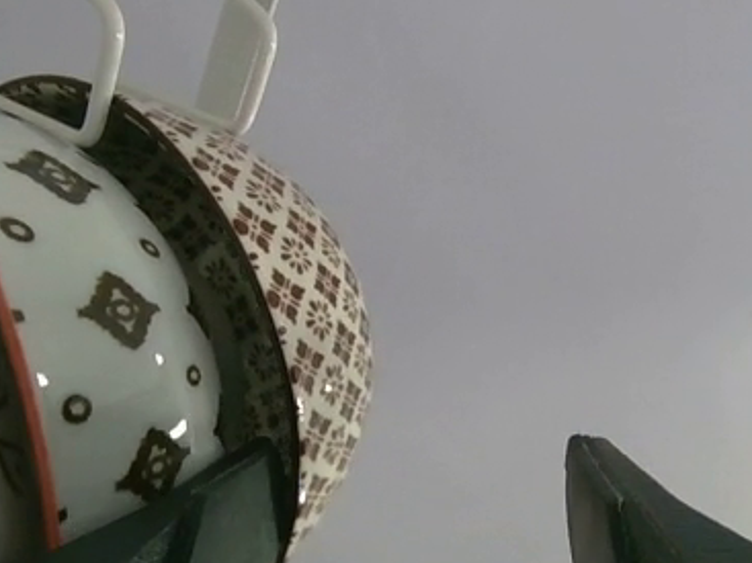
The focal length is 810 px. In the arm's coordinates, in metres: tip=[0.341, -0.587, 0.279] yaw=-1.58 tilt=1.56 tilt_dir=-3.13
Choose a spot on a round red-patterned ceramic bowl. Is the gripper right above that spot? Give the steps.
Round red-patterned ceramic bowl: pixel (244, 226)
Where the gripper would land: (301, 417)
Offset right in the picture ≈ 0.020 m (measured in the arm's xy plane; from this camera angle, the point appears left of the landing spot)
Offset up in the picture ≈ -0.021 m (measured in the arm's xy plane; from this camera angle, the point appears above the landing spot)
Picture right, in the arm's axes = (cos(yaw), sin(yaw)) = (cos(-1.58), sin(-1.58)) = (-0.009, -1.000)
Picture up, in the arm's axes = (-sin(yaw), cos(yaw)) = (1.000, -0.009)
Move = offset right * picture right + offset up * picture up = 0.020 * (-0.009, -1.000) + (-0.021) * (1.000, -0.009) = (-0.021, -0.020) m
New position = tip + move = (0.341, -0.587) + (-0.021, -0.020) = (0.320, -0.607) m
Length of the move = sqrt((-0.021)^2 + (-0.020)^2) = 0.029 m
Lined up (within 0.02 m)? 0.029 >= 0.02, so no
